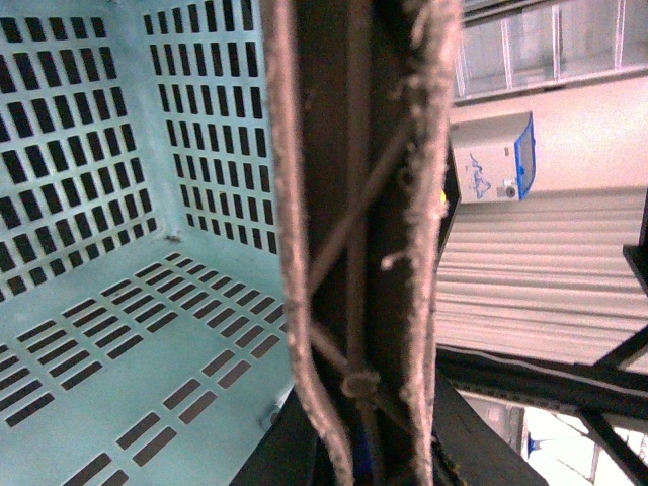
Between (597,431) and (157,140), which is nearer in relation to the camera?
(157,140)

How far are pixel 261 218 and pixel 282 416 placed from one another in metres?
0.256

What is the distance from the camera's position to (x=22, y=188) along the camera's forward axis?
26.6 cm

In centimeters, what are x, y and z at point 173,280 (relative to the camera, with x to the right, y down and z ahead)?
(-12.3, 2.8, 33.0)

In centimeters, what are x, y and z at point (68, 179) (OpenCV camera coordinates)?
(-18.3, -4.8, 28.7)

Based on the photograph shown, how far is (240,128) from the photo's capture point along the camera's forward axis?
286 mm

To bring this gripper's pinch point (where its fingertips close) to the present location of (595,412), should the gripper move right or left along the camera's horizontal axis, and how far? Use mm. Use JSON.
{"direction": "right", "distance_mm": 502}

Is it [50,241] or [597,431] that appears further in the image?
[597,431]

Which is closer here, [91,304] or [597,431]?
[91,304]

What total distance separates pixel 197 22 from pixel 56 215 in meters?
0.167

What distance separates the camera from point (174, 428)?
0.228 m

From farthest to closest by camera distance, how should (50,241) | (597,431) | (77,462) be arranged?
(597,431) → (50,241) → (77,462)

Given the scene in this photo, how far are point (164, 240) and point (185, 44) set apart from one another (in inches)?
6.48

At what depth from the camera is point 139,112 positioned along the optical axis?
31.4cm

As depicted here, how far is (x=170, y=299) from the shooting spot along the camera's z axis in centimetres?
31.2

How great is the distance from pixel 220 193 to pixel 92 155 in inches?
3.75

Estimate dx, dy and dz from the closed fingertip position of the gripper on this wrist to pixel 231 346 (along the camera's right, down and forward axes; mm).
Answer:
(-72, 47, 175)

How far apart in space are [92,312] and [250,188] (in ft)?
0.489

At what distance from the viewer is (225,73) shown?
0.273 metres

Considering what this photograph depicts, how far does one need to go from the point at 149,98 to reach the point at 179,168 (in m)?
0.057

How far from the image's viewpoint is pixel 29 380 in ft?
0.815

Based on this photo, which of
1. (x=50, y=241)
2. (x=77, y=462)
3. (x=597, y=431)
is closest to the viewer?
(x=77, y=462)

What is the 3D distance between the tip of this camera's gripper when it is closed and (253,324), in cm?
20.4

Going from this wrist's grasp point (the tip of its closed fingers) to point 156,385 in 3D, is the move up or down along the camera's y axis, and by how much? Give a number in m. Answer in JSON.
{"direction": "down", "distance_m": 0.065}

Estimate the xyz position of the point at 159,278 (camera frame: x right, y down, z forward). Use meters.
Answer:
(-0.135, 0.026, 0.331)

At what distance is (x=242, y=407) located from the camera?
0.793 feet

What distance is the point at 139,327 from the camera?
0.287 m
